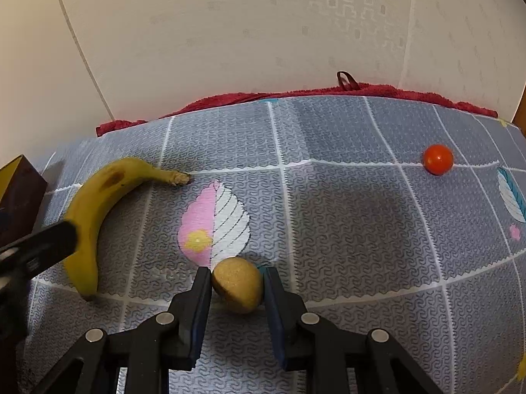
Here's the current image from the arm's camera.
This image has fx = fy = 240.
Which of the banana at 100,211 or the brown kiwi at 238,284 would a ball rolled straight from the camera at constant speed hit first, if aimed at each in turn?
Answer:
the brown kiwi
Would lifting the dark red towel at 362,90 straight up in the picture leave it on the left side of the image?
Answer:
no
Which appears later when sweeping across the photo from right to left, the brown kiwi at 238,284 or the banana at 100,211?
Answer:
the banana
To set a sponge in the same half of the image as the banana at 100,211, should the robot put it in the right or left half?
Answer:
left
With fake shallow focus locked on the nearest part of the scene, which of the banana at 100,211 or the brown kiwi at 238,284 would look softer?
Answer:
the banana
To bring the dark red towel at 362,90 to the middle of the view, should the viewport pan right or left?
Answer:
right
